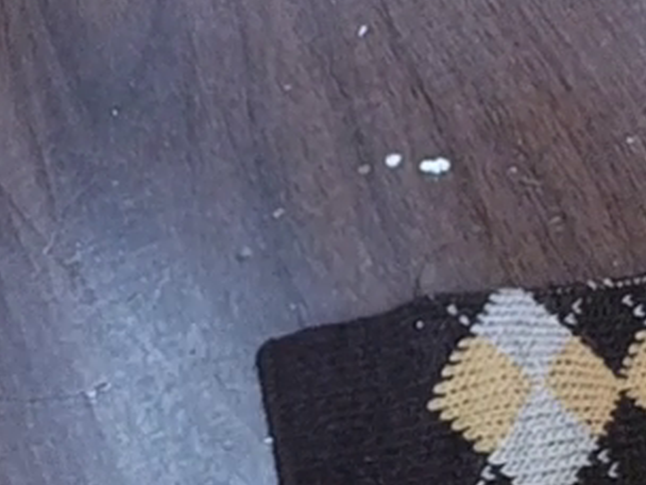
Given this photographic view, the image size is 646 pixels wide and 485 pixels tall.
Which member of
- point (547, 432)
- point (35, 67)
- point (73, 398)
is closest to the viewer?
point (547, 432)

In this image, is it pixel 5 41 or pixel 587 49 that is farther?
pixel 5 41

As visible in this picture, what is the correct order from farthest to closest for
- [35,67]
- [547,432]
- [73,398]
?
[35,67] → [73,398] → [547,432]

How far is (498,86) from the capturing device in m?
0.123

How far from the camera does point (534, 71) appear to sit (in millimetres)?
122

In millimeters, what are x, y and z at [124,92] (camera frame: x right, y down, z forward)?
(-40, -30, 139)

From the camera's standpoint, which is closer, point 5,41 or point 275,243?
point 275,243

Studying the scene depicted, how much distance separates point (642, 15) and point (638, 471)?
0.083 metres

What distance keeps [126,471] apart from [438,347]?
5.4cm

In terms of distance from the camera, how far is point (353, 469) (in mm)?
100

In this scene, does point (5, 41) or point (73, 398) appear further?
point (5, 41)

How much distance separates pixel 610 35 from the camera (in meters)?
0.122

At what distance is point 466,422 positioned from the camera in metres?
0.098

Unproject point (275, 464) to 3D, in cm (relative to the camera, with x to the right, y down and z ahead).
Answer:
(-0.7, 3.4, 10.6)

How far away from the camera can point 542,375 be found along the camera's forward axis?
0.321 feet

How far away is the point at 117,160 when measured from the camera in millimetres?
133

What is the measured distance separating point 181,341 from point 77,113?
0.180 feet

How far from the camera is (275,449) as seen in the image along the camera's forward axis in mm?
106

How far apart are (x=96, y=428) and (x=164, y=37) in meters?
0.079

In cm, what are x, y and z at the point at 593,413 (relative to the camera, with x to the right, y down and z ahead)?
(3.8, 2.4, 9.4)

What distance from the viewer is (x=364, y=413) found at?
0.103m

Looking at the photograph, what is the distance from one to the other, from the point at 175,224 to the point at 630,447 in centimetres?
8.3

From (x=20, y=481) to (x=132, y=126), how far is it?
0.069 metres
